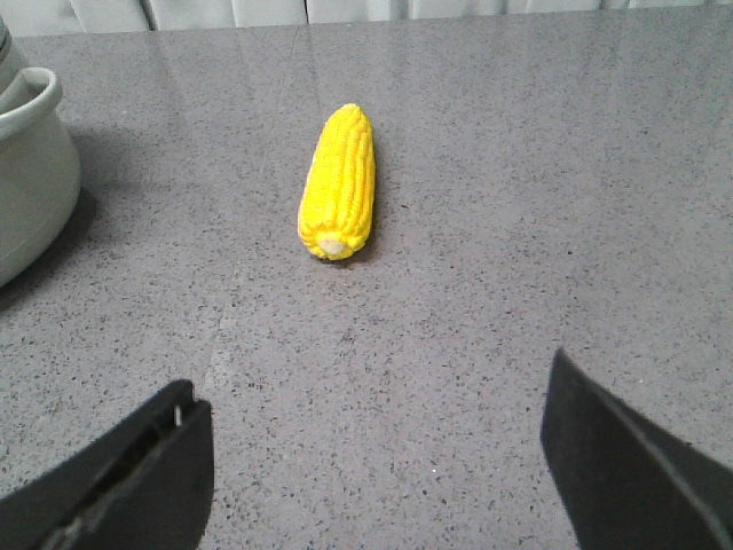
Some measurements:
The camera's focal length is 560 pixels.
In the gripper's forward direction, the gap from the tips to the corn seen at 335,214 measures 27 centimetres.
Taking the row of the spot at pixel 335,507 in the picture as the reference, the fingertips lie above it.
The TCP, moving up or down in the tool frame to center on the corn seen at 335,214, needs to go 3 centimetres down.
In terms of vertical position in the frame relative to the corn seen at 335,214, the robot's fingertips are further down.
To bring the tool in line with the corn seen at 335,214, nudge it left.
